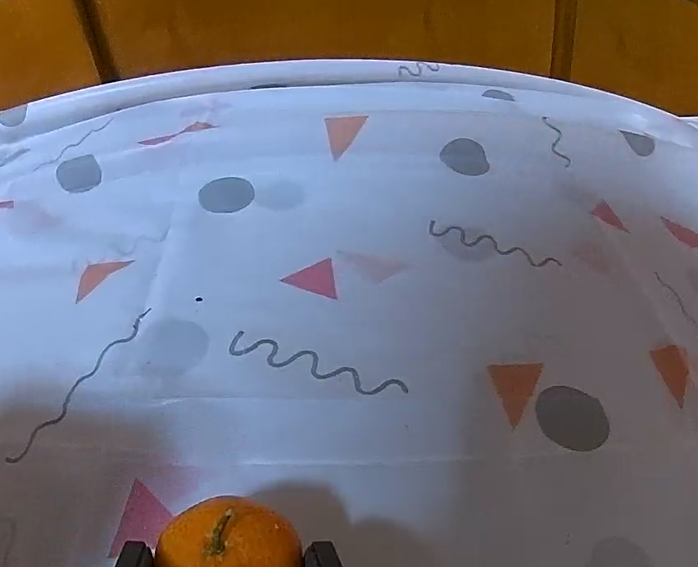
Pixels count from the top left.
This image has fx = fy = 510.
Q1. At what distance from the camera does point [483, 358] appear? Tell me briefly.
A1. The estimated depth of point [483, 358] from the camera is 0.189 m.

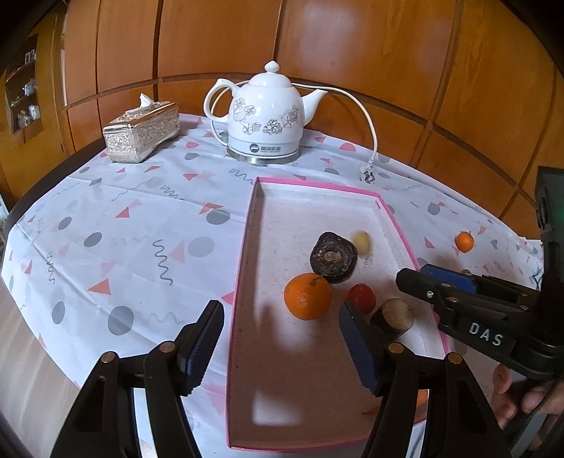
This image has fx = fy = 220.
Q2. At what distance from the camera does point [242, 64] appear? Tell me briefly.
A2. The estimated depth of point [242, 64] from the camera is 0.419 m.

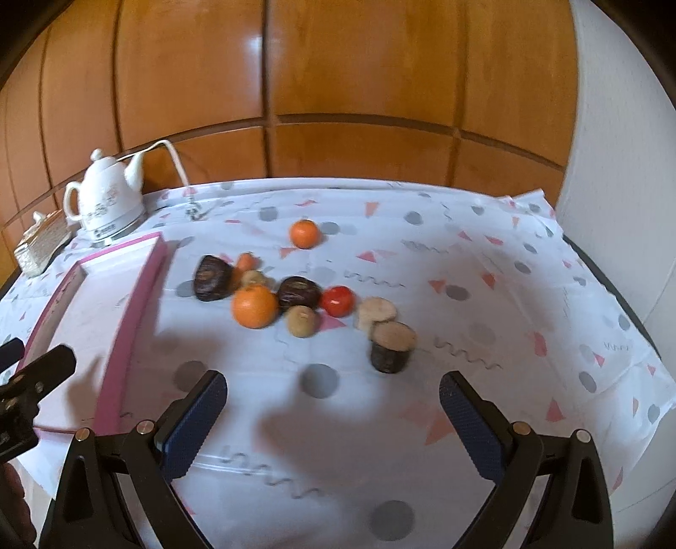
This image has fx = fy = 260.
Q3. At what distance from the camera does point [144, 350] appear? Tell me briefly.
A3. The estimated depth of point [144, 350] from the camera is 0.193 m.

